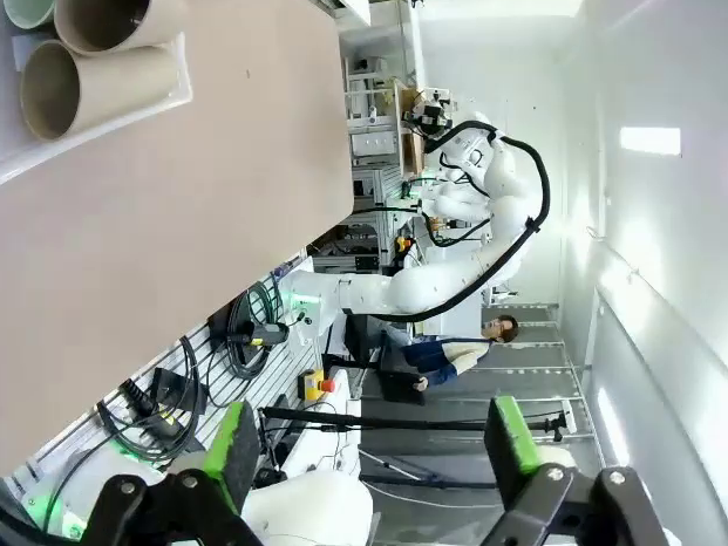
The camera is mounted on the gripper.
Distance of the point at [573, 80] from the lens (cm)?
340.5 centimetres from the camera.

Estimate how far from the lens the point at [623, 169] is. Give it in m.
Looks like 3.061 metres.

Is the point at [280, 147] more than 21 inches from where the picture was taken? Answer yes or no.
Yes

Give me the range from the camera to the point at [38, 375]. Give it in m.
The depth is 0.305 metres.

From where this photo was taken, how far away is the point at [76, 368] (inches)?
Close to 13.8 inches.

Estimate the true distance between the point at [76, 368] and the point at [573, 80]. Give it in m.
It's about 4.261 metres.

